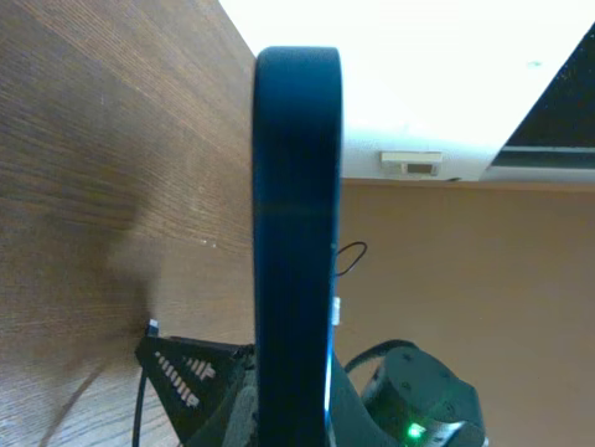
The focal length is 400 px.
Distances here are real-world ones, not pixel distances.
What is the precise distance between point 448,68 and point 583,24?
0.144 meters

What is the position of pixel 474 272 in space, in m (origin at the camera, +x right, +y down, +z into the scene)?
(0.427, 0.118, 0.967)

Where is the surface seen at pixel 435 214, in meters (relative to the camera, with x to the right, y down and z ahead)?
(0.348, -0.023, 1.011)

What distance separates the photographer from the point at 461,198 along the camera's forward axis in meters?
1.006

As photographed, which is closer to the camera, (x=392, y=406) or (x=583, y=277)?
(x=392, y=406)

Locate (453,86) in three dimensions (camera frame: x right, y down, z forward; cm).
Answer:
(21.4, -18.8, 54.9)

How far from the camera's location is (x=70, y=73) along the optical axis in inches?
9.68

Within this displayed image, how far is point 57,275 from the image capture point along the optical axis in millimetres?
247

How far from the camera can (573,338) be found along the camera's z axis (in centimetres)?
89.7

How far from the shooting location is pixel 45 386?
24.3 centimetres

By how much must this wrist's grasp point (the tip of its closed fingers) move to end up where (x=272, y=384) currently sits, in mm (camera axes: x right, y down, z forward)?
(-4, -11, -37)

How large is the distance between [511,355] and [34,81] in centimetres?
101.7

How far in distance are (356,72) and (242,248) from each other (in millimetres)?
277

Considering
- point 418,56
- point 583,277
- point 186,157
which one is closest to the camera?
point 186,157

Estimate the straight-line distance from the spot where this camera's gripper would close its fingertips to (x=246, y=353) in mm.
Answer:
187

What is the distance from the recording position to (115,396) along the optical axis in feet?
0.998

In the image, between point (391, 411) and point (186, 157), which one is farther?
point (186, 157)

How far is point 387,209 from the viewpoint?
3.406 feet

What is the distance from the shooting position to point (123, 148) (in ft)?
0.968

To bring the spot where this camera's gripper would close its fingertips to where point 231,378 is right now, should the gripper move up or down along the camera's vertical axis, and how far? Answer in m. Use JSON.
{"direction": "down", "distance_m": 0.065}

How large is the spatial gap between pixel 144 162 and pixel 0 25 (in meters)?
0.130

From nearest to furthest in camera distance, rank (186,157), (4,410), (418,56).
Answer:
(4,410), (186,157), (418,56)

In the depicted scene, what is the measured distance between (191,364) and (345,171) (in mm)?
784

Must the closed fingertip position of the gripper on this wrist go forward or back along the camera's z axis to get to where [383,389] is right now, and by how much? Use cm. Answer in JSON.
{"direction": "forward", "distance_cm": 14.3}

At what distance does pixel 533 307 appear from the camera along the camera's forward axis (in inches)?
36.43

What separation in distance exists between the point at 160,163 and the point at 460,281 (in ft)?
2.727

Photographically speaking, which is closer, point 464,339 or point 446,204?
point 464,339
